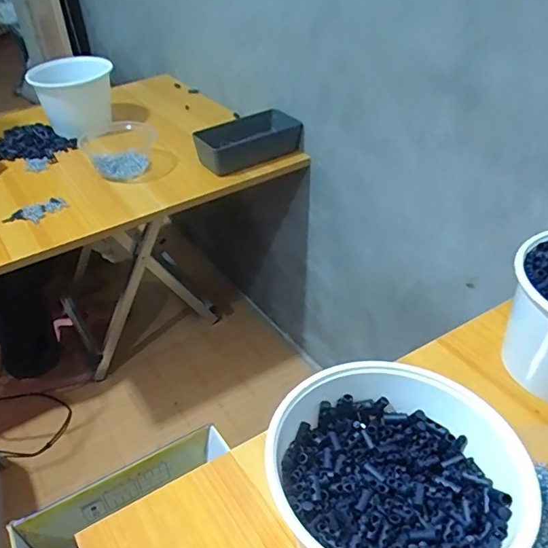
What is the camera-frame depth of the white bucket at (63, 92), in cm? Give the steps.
Opposite edges: (26, 81), (110, 81)
Real size parallel to the image plane ~ 17.3 cm
Size in pixels = 110 - 26 = 84 px
Focal length ~ 480 px
Depth = focal length * real size / size in pixels = 480 * 17.3 / 84 = 98.9 cm
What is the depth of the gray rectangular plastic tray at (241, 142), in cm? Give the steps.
Opposite edges: (198, 158), (302, 123)
Real size parallel to the image plane ~ 20.0 cm
Size in pixels = sqrt((302 - 198)**2 + (158 - 123)**2) = 110 px
Depth = focal length * real size / size in pixels = 480 * 20.0 / 110 = 87.3 cm
